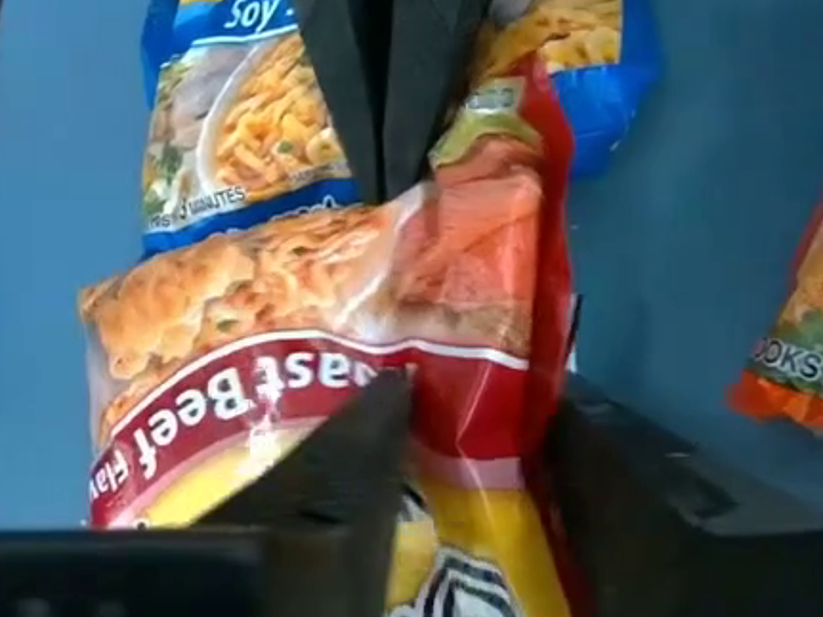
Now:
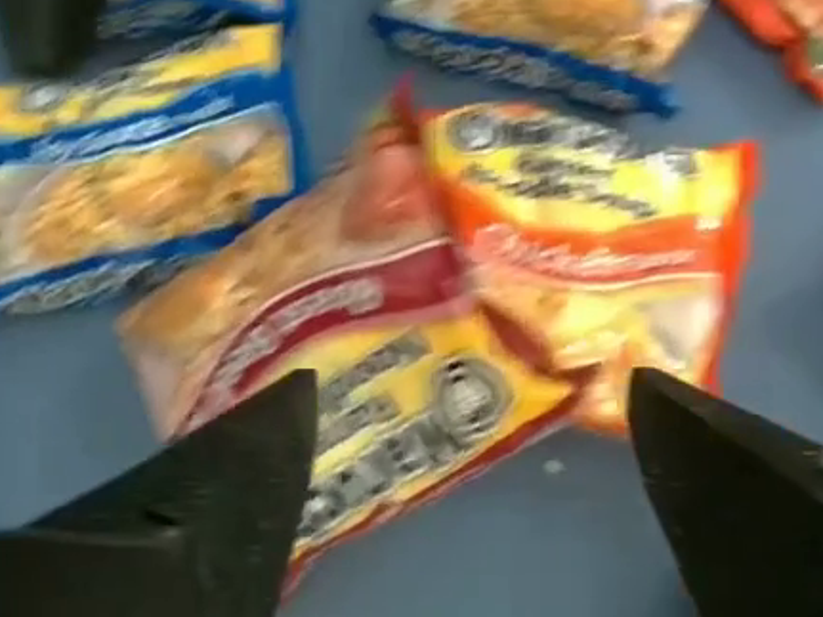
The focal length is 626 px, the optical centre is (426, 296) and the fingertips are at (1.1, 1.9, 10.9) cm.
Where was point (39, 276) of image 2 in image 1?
[235, 210]
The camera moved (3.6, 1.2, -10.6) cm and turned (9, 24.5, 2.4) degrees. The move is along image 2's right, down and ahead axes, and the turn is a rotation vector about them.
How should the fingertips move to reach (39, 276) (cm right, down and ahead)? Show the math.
Match in image 1: (235, 210)
Lens distortion: small
With the camera's turn undone = (235, 210) rotated by (-9, -24.5, -2.4) degrees = (-126, 317)
Parallax in x = -126 − 39 = -165 px
Pixels from centre = -126 − 426 = -552 px
Depth = (focal length × move right − pixels from centre × move ahead) / parallax = (626 × 3.6 − (-552) × (-10.6)) / (-165) = (2253.6 − 5851.2) / (-165) = -3597.6 / (-165) = 21.8 cm
Right of the camera = (x − centre x) × depth / focal length = (39 − 426) × 21.8 / 626 = -13.5 cm
Down from the camera = (y − centre y) × depth / focal length = (276 − 296) × 21.8 / 626 = -0.7 cm
From the fingertips = (right, down, depth) − fingertips = (-13.5, -0.7, 21.8) − (1.1, 1.9, 10.9) = (-14.6, -2.6, 10.9) cm
Between the fingers? no
